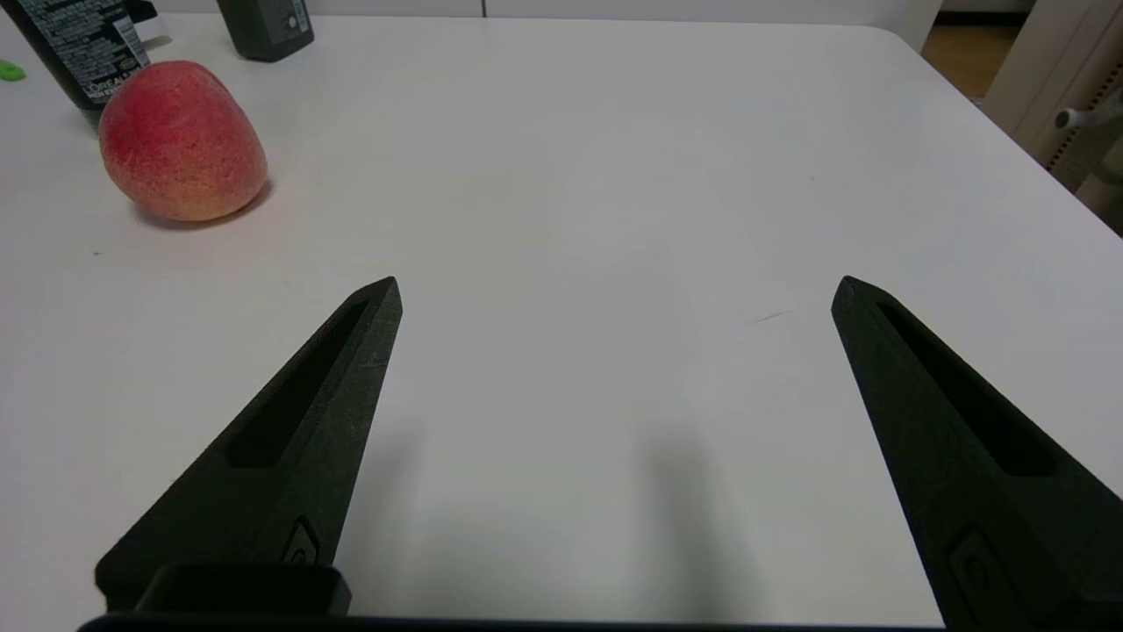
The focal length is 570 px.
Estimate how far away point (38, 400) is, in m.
0.24
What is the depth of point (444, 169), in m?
0.37
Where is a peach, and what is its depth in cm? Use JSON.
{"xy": [181, 146], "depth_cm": 29.0}
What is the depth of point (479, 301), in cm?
27.9
